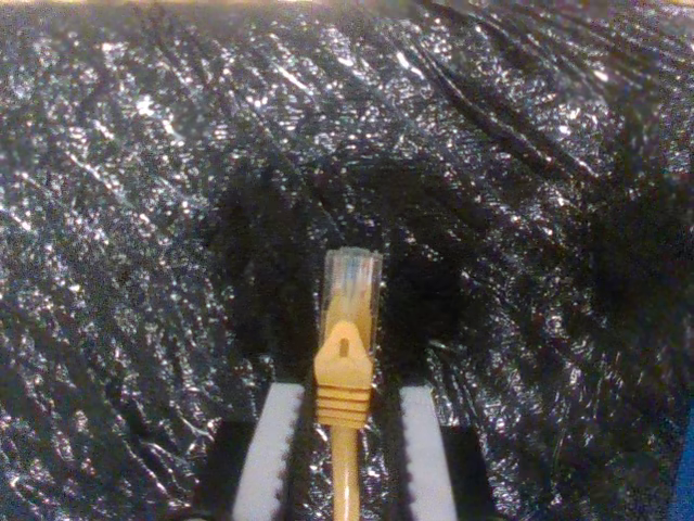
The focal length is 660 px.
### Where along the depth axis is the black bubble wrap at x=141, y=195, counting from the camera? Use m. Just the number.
0.138

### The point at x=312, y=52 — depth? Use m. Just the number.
0.133

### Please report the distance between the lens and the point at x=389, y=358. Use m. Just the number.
0.152

